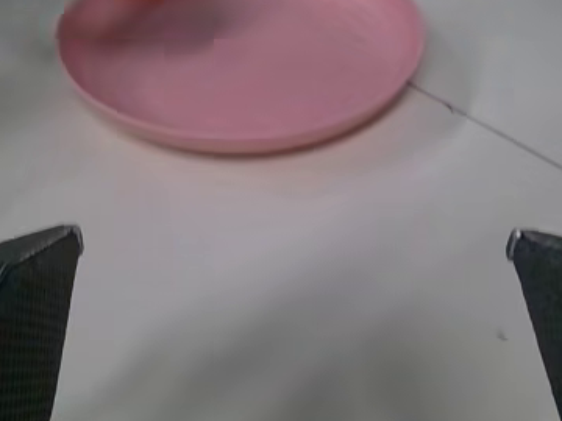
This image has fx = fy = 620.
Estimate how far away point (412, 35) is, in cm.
32.7
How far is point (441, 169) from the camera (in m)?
0.281
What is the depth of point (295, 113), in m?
0.303
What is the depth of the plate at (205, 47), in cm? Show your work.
Actual span ≈ 19.5 cm
Edges: (58, 47), (423, 47)
Apparent span = 423 - 58 = 365 px
Depth = focal length × actual span / apparent span = 620 × 19.5 / 365 = 33.1 cm
